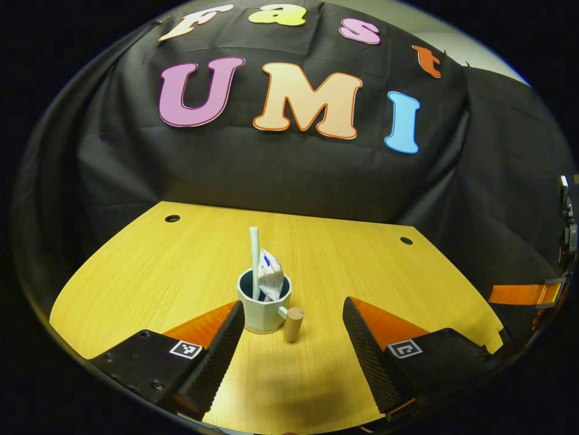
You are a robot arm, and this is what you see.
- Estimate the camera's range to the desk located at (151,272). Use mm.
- 352 millimeters
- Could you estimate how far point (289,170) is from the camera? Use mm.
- 690 millimeters
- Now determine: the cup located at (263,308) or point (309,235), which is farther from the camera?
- point (309,235)
